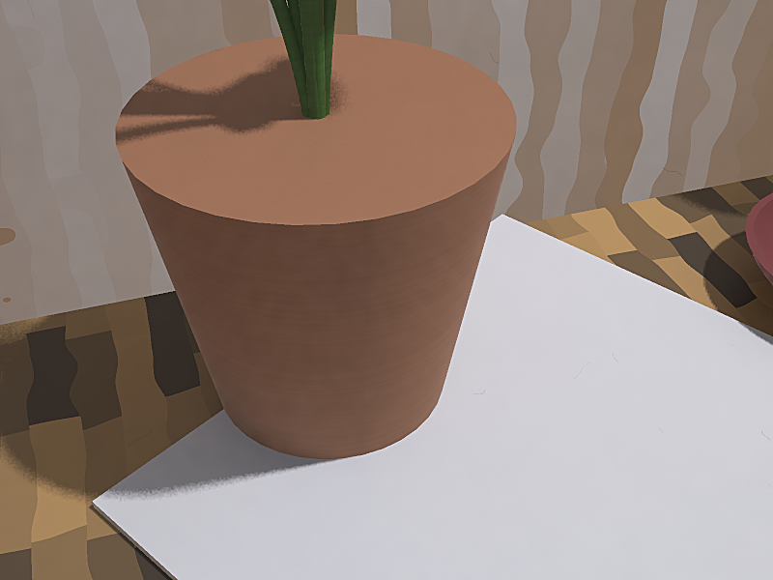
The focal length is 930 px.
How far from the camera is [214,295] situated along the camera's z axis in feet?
0.820

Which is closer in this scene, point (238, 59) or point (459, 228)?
point (459, 228)

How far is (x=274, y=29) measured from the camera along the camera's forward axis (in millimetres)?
478

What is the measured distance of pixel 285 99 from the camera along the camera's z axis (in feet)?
0.892

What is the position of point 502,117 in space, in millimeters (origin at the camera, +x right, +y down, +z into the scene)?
(33, -49, 263)

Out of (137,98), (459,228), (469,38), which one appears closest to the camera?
(459,228)

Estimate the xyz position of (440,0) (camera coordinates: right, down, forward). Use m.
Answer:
(0.029, -0.154, 0.497)

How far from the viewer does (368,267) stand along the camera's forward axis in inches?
9.23

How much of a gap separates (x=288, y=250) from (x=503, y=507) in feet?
0.361

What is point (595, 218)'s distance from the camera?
16.09 inches

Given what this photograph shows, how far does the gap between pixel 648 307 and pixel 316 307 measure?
164 millimetres

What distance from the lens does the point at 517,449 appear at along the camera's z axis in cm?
29.9

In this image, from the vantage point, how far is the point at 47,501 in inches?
11.30

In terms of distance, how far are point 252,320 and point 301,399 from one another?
0.035 metres

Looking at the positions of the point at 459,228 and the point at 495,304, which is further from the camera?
the point at 495,304

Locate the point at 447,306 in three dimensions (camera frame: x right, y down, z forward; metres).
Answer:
(0.018, 0.005, 0.268)

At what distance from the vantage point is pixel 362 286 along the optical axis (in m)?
0.239

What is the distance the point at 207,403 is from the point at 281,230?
11.7 centimetres

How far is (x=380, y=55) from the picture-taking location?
11.63 inches

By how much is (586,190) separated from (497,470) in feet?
1.158

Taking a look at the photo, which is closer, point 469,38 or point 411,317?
point 411,317

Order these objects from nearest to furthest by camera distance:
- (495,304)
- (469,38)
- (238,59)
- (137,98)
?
(137,98) → (238,59) → (495,304) → (469,38)

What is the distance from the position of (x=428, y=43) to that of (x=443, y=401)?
0.259 m
